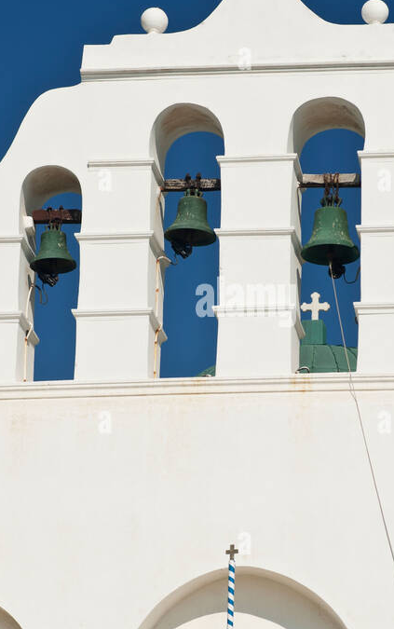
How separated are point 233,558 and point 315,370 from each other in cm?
1360

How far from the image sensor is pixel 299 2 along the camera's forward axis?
24527 millimetres

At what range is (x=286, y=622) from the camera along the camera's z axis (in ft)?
74.4

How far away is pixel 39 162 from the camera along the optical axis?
24.4 metres

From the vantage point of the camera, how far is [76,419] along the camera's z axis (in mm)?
23283

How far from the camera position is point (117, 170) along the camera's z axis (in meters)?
24.2

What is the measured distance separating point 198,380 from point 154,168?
2401 millimetres

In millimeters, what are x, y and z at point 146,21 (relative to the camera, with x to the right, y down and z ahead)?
(-518, -3017, 24745)

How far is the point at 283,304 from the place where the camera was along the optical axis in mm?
23553

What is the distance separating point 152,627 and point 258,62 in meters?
5.80

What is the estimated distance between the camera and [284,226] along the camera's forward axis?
2370 centimetres

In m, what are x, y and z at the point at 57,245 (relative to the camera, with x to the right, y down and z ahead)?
(-1.43, -0.71, 24.62)

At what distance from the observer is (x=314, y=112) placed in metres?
24.4

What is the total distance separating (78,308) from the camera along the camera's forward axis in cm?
2375

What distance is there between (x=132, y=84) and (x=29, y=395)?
11.3ft

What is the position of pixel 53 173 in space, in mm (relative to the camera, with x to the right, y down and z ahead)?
(-1470, -1442, 24587)

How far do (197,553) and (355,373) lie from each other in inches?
90.8

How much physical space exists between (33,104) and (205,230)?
2.19 meters
